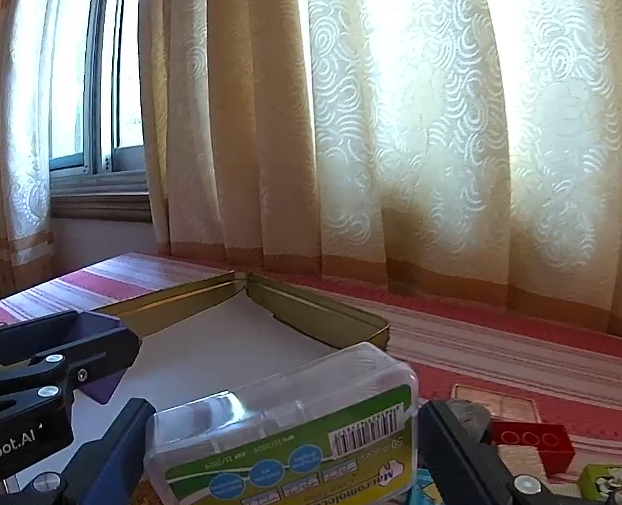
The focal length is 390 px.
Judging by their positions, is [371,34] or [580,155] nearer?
[580,155]

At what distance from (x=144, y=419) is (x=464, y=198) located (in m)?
0.421

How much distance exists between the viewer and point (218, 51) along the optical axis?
497mm

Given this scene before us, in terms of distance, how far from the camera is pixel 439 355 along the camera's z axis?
0.349 m

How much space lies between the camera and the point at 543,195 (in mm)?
401

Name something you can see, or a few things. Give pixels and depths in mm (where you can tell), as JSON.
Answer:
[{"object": "tin", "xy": [318, 316], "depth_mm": 355}, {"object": "clear plastic floss-pick box", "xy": [281, 451]}, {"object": "purple block", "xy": [105, 388]}, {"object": "green cube", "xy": [607, 482]}, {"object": "red brick", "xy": [536, 439]}]

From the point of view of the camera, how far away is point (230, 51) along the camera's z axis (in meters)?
0.494

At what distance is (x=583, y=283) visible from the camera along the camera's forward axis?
0.390 meters

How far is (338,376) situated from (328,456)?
0.022 m

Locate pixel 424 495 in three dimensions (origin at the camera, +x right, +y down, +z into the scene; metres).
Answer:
(0.057, 0.114, 0.152)

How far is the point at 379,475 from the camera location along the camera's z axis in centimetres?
10.0

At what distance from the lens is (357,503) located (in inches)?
3.91

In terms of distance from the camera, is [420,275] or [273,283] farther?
[420,275]

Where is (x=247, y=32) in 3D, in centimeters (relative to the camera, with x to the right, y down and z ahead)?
(-8.3, -31.5, 47.8)

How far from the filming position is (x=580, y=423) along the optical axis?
236mm

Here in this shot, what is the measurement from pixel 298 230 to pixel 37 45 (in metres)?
0.860

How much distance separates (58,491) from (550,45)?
0.530m

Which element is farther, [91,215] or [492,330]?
[91,215]
